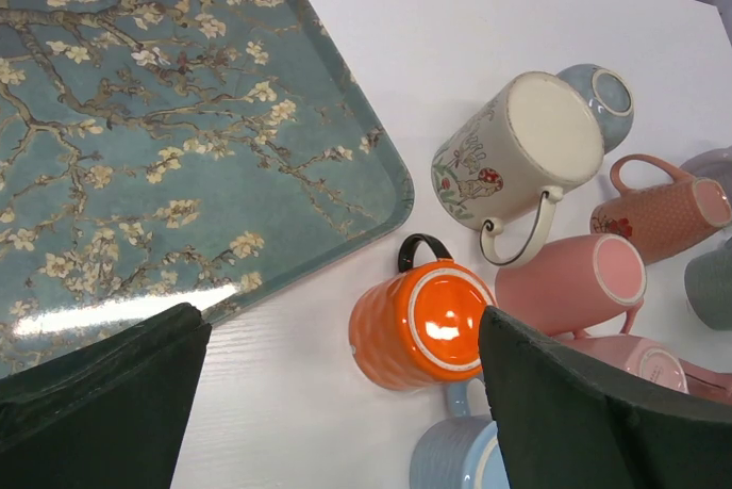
[request] How far are the gripper fingertips from the blue mug near column 459, row 478? Answer in a sentence.
[reply] The straight-line distance between the gripper tips and the blue mug near column 459, row 478 is 19.3 centimeters.
[request] Tell me whether the cream mug near column 525, row 151 sits left of the fingers.
[reply] No
[request] distance left right from fingers to the orange mug near column 418, row 313? Answer in a sentence.
[reply] The horizontal offset in the image from the tool tip to the orange mug near column 418, row 313 is 4.6 centimeters right.
[request] Please report the distance between the lens and the blossom-patterned tray near column 149, row 162. Answer in a sentence.
[reply] The blossom-patterned tray near column 149, row 162 sits 34.3 centimeters from the camera.
[request] Which way to the pink mug near column 578, row 284 from the tool tip, left or right? Answer in a sentence.
[reply] To center on the pink mug near column 578, row 284, the arm must translate right.
[request] From the jaws, how far left or right is the blossom-patterned tray near column 149, row 162? Answer in a sentence.
[reply] With respect to the gripper tips, the lateral displacement of the blossom-patterned tray near column 149, row 162 is 15.0 centimeters left.
